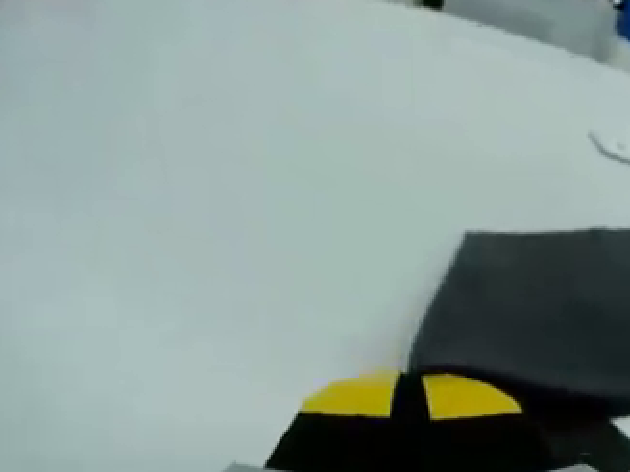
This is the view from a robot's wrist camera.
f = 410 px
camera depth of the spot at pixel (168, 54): 15.3 in
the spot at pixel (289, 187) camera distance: 8.9 in
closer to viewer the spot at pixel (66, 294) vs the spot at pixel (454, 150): the spot at pixel (66, 294)
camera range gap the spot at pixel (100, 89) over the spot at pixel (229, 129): 1.7 in
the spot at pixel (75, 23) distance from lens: 20.4 in
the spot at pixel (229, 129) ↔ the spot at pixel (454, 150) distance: 6.3 in
